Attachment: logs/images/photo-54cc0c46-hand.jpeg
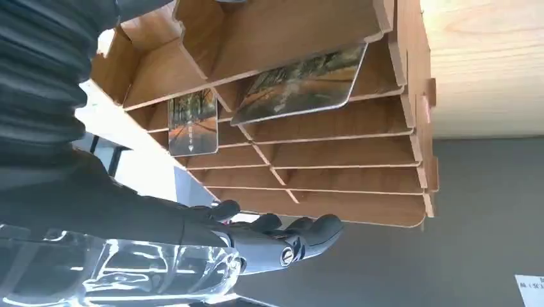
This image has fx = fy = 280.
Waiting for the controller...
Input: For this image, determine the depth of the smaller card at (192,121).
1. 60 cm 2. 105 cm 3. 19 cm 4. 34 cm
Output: 3
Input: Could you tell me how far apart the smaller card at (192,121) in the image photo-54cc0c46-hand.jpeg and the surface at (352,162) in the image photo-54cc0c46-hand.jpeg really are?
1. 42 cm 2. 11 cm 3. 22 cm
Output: 2
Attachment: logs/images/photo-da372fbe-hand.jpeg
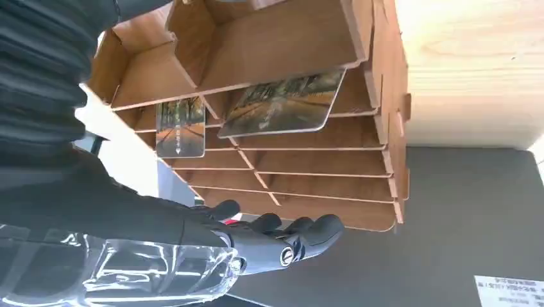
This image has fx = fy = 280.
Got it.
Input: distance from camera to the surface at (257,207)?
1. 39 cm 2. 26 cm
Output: 2
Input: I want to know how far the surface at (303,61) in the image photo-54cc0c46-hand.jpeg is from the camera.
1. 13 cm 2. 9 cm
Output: 1
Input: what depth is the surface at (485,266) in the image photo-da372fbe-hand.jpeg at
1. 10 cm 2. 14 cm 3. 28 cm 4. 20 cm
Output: 3
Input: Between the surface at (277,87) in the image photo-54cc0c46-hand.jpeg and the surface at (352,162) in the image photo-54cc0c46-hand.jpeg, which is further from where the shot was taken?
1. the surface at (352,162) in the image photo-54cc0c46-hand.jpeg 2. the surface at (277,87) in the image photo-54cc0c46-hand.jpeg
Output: 1
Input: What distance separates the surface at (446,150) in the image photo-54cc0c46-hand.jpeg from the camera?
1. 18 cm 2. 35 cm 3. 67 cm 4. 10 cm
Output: 2
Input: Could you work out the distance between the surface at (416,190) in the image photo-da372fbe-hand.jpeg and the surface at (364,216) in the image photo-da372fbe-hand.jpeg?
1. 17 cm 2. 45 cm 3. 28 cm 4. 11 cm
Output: 1
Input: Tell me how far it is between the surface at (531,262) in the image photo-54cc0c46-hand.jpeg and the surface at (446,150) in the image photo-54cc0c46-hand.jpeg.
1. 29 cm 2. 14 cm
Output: 2
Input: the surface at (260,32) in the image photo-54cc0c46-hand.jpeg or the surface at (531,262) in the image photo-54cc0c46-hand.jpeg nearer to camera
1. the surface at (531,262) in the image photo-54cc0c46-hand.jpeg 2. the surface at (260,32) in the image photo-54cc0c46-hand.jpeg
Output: 2
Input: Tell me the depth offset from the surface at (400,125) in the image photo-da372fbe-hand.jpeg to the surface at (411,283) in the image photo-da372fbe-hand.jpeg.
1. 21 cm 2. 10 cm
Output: 2
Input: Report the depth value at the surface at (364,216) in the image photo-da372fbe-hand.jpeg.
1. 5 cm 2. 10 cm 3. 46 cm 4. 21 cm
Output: 4
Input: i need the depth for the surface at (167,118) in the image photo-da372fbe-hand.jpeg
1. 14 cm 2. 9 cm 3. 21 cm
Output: 3
